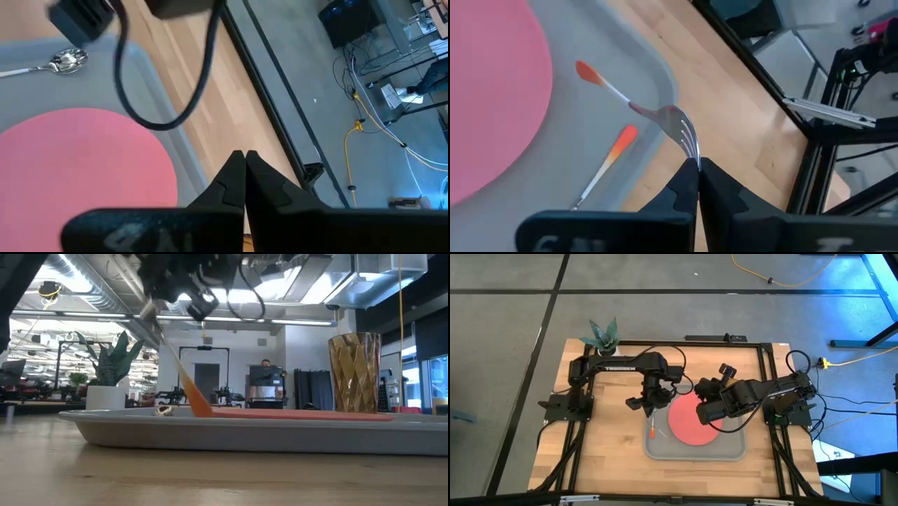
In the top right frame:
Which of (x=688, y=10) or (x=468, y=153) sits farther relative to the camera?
(x=688, y=10)

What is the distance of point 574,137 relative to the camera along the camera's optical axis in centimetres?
24.4

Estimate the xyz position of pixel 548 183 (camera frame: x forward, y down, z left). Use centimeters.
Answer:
(22.6, 5.6, 12.8)

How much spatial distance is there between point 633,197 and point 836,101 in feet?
1.656

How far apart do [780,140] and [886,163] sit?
109.83 inches

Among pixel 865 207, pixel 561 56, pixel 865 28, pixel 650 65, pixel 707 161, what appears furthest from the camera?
pixel 865 28

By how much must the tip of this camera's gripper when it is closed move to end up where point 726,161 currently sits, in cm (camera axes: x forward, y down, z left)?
(24.0, 3.2, -6.8)

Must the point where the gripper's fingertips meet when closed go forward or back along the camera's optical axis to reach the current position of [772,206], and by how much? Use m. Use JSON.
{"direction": "back", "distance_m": 0.046}

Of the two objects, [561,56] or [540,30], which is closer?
[540,30]

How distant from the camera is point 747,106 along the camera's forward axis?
0.391 m

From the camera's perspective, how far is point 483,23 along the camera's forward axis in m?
0.207

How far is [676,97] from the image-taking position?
295 millimetres

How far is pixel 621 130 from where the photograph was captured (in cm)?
27.1

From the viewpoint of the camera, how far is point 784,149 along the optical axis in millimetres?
422

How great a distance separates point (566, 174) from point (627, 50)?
0.161 m

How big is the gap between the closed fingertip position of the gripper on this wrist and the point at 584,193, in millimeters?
177

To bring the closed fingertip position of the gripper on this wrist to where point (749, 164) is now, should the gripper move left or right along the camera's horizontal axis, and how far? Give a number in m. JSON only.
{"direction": "right", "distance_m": 0.112}

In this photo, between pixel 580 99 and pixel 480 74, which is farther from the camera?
pixel 580 99

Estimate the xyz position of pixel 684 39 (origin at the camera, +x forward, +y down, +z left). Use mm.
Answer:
(343, -135, -12)

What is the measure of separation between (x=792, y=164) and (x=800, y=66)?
183.0 cm

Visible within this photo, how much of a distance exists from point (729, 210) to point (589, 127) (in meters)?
0.223

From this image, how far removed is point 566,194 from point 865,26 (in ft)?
11.797

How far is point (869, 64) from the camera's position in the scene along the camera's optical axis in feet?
1.685

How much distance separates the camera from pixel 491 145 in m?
0.197

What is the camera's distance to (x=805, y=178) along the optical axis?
41.4 centimetres

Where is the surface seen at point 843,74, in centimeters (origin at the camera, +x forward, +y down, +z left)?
(54.7, -13.1, -40.7)

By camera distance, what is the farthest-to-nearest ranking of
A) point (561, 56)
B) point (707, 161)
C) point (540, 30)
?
point (561, 56) → point (540, 30) → point (707, 161)
